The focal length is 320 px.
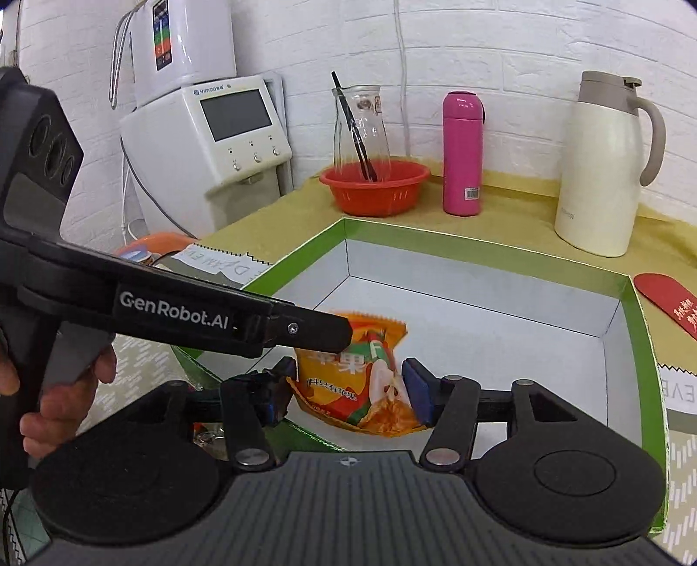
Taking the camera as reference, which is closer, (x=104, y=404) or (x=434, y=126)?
(x=104, y=404)

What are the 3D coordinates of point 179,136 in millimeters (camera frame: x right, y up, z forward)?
(-339, 291, 538)

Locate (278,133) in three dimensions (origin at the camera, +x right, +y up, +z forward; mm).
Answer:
(-157, 331, 654)

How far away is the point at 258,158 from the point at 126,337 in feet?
1.494

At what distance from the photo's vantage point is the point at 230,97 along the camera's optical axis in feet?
1.814

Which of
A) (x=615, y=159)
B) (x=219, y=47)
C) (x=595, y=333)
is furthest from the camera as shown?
(x=219, y=47)

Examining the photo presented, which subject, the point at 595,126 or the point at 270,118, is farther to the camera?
the point at 270,118

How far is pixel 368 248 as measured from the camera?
321 mm

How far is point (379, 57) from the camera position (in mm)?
497

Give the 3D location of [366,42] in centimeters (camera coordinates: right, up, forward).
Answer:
(3.2, 45.3, 49.1)

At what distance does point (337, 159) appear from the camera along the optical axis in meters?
0.511

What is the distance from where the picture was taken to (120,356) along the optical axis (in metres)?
0.266

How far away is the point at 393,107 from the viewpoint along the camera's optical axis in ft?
1.780

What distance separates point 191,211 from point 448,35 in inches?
24.36

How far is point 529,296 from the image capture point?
25.2 cm

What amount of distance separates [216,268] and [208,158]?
264 millimetres

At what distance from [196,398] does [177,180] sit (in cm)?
66.9

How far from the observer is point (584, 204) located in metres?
0.351

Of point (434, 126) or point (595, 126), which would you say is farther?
point (434, 126)

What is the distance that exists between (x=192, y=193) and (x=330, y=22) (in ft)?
1.499

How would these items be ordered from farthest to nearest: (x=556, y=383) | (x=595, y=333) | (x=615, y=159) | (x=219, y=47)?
(x=219, y=47) → (x=615, y=159) → (x=595, y=333) → (x=556, y=383)

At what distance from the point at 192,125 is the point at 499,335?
592 millimetres

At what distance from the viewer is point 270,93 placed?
0.635 m
